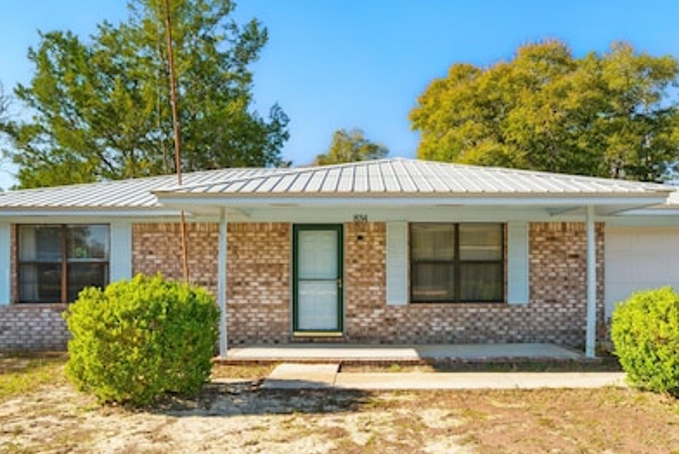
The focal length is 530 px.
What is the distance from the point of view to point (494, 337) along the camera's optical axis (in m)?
9.11

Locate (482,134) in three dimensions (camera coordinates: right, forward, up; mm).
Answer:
(5979, 22043, 3803)

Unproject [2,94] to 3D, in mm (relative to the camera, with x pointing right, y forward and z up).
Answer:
(-16174, 27149, 6293)

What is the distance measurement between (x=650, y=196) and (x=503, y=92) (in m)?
16.4

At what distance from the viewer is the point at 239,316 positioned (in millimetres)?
9371

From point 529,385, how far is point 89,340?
16.5 feet

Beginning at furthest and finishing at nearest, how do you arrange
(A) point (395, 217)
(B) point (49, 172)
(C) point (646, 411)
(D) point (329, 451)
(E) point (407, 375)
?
(B) point (49, 172) > (A) point (395, 217) > (E) point (407, 375) > (C) point (646, 411) > (D) point (329, 451)

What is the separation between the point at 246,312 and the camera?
937cm

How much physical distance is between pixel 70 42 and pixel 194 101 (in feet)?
17.3

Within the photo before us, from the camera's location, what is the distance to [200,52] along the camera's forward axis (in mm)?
23735

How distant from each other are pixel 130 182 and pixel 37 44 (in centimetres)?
1463

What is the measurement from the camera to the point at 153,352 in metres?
5.45

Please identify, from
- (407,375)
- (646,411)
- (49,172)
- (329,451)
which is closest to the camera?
(329,451)

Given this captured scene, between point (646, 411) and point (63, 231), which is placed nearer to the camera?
point (646, 411)

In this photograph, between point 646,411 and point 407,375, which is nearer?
point 646,411

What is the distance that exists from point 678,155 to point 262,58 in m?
18.2

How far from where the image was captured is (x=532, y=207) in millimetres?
7645

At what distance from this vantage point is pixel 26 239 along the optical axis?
9872 millimetres

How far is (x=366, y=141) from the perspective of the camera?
3683 cm

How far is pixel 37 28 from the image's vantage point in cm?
2277

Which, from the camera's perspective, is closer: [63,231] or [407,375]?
[407,375]

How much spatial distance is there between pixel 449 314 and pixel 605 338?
9.60ft

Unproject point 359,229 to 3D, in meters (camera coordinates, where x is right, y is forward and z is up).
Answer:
(0.37, 9.34, -0.06)
